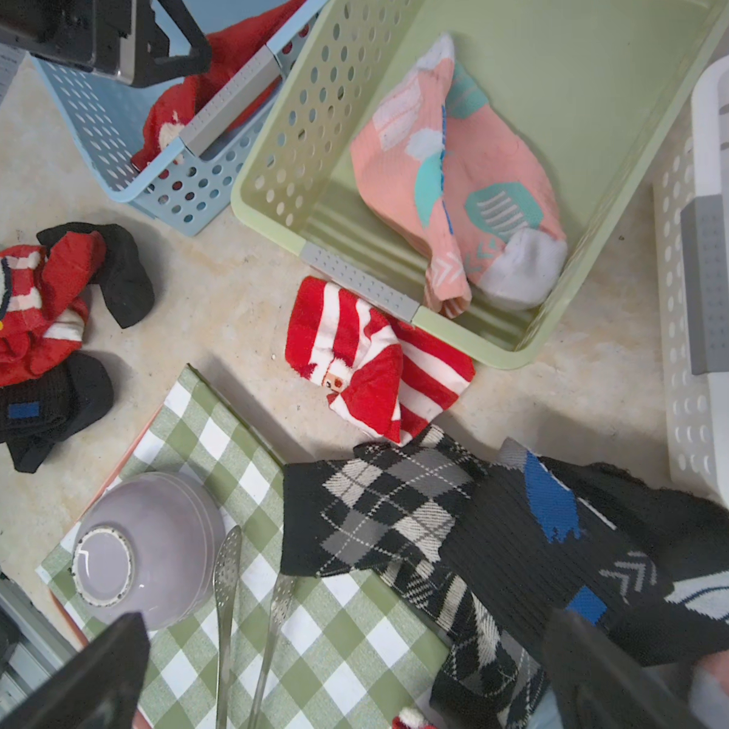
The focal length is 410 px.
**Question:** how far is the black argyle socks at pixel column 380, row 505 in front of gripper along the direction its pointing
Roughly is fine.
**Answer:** The black argyle socks at pixel column 380, row 505: 14 cm.

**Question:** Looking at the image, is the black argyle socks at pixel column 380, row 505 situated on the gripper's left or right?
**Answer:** Going by the photo, right.

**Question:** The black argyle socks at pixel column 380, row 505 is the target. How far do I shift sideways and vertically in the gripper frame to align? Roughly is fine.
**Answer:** Move the gripper 2 cm right and 9 cm down.

